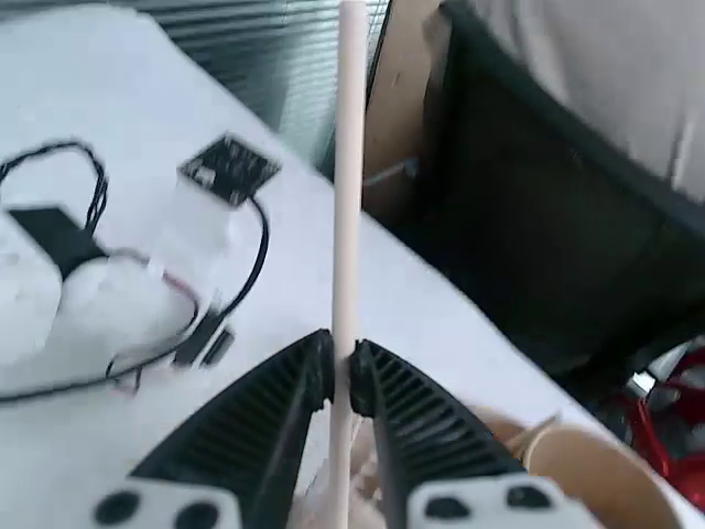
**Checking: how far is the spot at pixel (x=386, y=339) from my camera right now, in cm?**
46.2 cm

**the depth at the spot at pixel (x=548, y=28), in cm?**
52.3 cm

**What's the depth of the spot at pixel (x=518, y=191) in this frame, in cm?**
58.1 cm

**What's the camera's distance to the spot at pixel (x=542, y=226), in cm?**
58.3 cm

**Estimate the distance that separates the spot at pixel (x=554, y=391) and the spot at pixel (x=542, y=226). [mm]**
194 mm

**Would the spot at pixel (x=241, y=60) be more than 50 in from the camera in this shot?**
no

